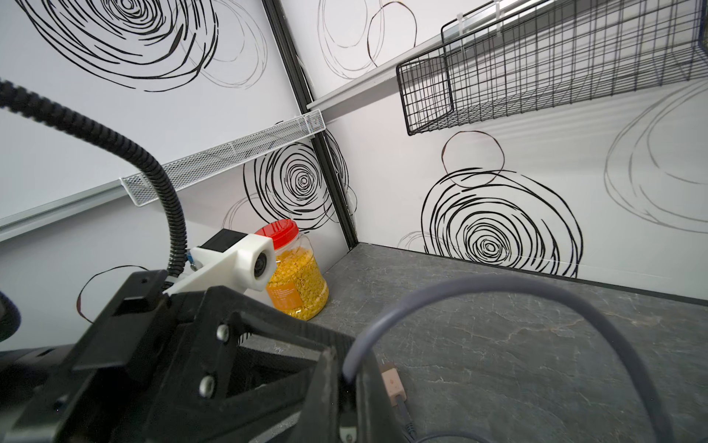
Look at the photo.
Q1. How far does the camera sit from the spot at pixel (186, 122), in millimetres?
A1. Depth: 545 millimetres.

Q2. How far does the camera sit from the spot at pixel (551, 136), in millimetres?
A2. Depth: 405 millimetres.

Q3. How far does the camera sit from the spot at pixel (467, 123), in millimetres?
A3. Depth: 487 millimetres.

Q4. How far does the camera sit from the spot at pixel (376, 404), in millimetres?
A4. Depth: 67 millimetres.

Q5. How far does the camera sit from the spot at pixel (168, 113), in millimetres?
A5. Depth: 522 millimetres.

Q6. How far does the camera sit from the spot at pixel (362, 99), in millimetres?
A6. Depth: 628 millimetres.

